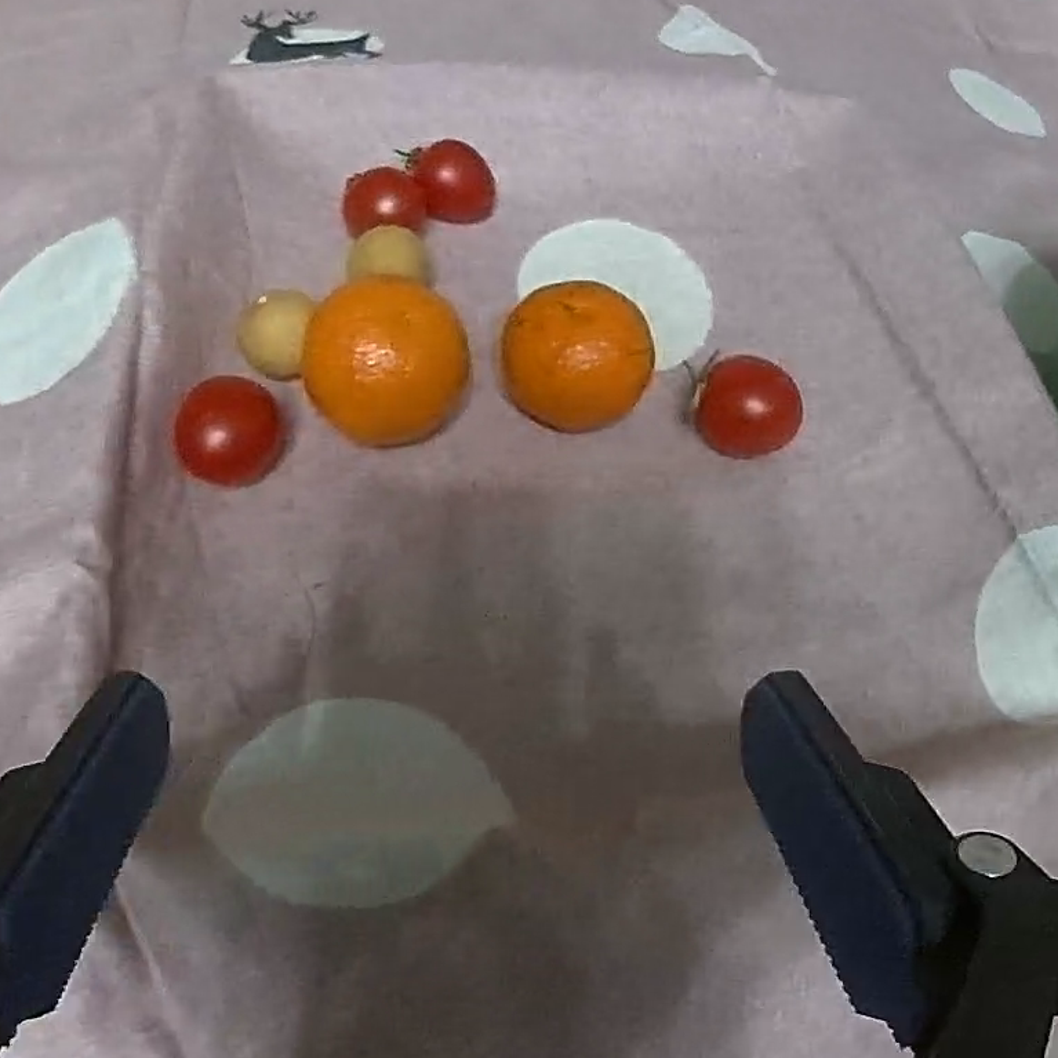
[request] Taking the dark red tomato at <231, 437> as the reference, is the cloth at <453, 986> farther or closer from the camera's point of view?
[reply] Closer.
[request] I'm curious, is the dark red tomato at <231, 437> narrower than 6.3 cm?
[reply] Yes.
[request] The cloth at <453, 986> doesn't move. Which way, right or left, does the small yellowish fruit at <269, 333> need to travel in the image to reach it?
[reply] Right.
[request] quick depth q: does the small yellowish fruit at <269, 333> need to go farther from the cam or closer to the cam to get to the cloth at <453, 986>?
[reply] Closer.
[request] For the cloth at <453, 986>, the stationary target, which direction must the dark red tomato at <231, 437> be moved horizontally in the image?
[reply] Right.
